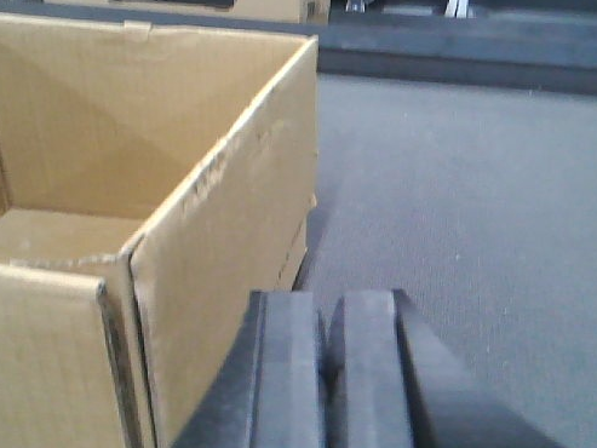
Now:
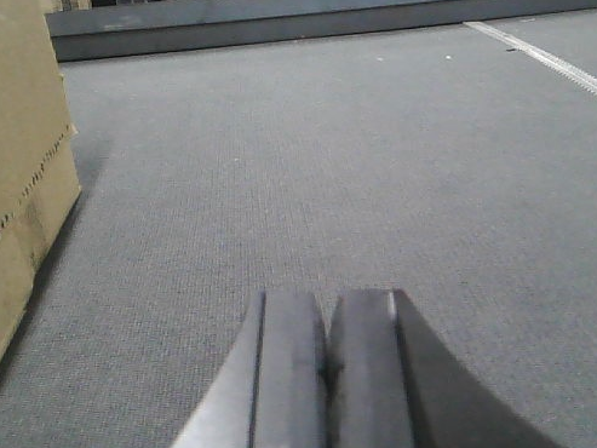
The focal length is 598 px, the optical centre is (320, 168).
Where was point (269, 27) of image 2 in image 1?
[505, 71]
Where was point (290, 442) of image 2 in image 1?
moved
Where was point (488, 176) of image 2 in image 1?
out of view
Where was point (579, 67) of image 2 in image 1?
out of view
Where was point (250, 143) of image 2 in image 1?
[473, 236]
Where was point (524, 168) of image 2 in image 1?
out of view
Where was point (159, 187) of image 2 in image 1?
[377, 271]
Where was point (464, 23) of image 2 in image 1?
out of view
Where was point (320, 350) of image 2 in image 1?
on the gripper
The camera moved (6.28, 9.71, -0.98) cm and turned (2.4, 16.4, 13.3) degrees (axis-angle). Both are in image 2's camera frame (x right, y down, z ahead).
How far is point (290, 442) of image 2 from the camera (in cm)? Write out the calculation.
In image 1: it moved, so can't triangulate
Depth ≈ 7.4 cm
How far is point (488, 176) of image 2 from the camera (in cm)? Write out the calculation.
In image 1: out of view, so can't triangulate
Depth ≈ 48.5 cm
